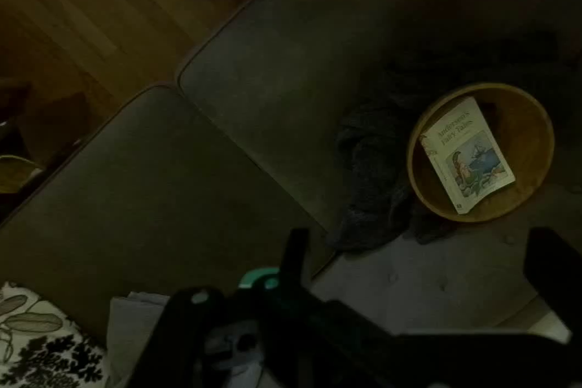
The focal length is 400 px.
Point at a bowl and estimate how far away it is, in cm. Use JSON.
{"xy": [526, 152], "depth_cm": 81.7}
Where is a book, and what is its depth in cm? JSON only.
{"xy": [469, 157], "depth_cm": 80.2}
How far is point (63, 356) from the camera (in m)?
0.87
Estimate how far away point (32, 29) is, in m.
1.12
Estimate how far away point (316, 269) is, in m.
0.99
